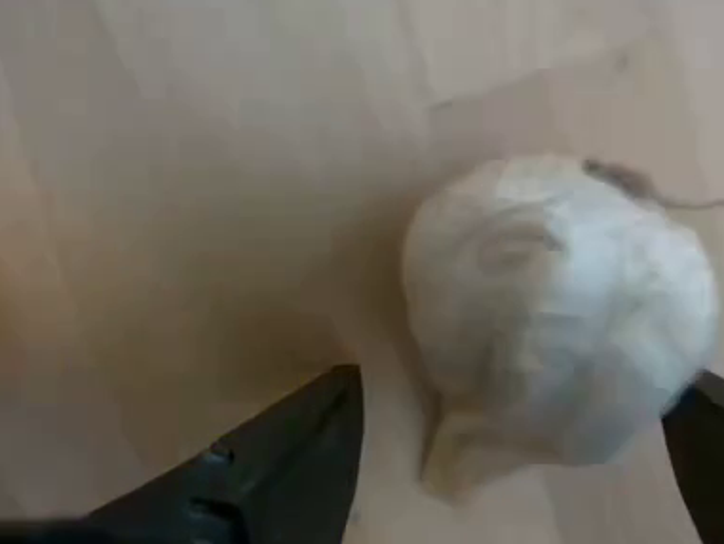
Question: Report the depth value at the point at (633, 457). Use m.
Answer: about 0.121 m

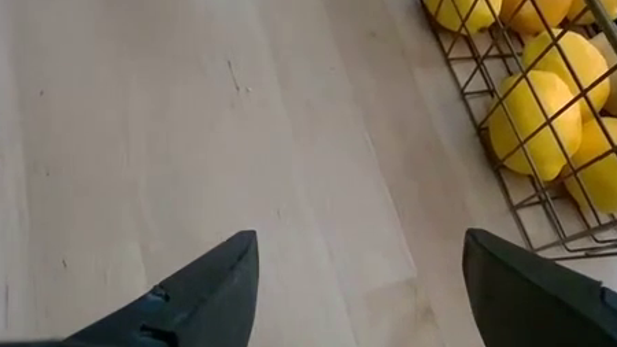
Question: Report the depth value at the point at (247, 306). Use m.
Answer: about 0.095 m

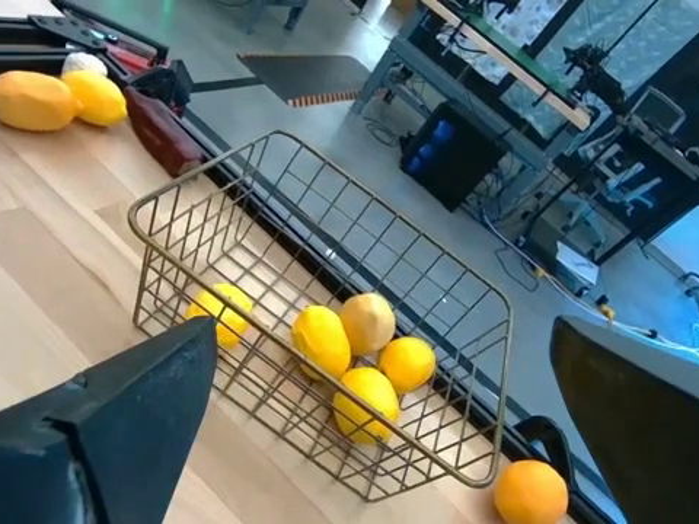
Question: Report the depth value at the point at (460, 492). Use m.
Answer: about 0.434 m

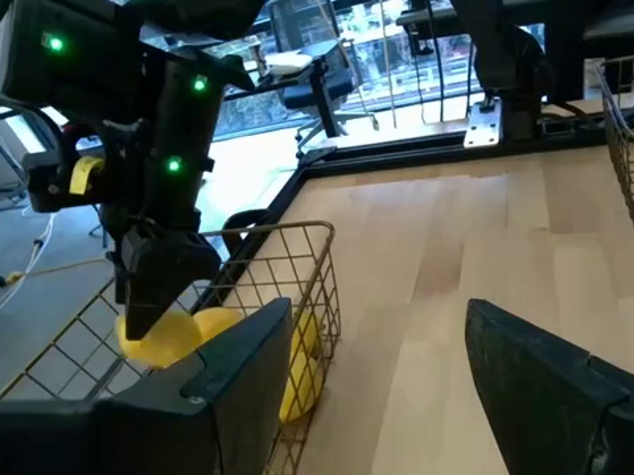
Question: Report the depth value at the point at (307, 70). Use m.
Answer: about 2.019 m

